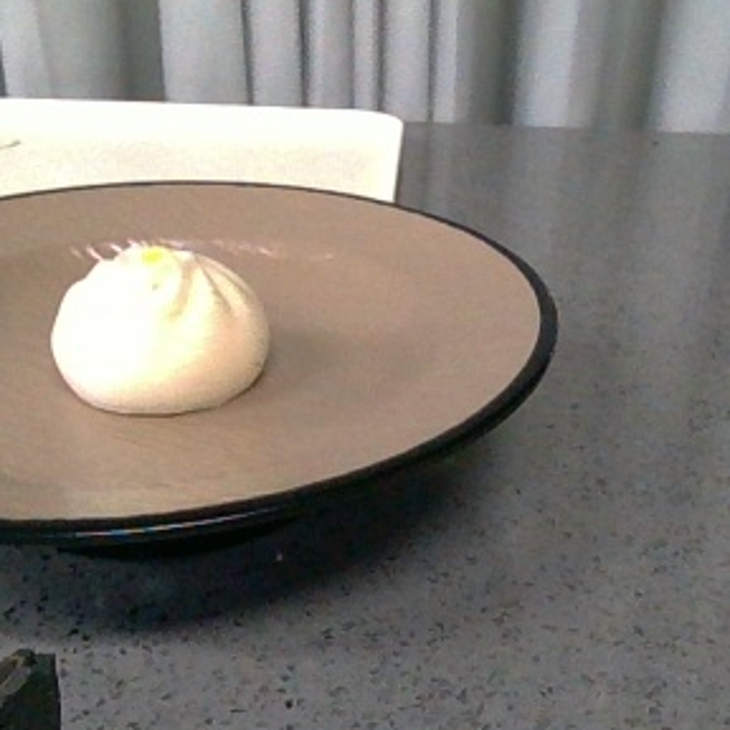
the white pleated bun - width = 5.7cm
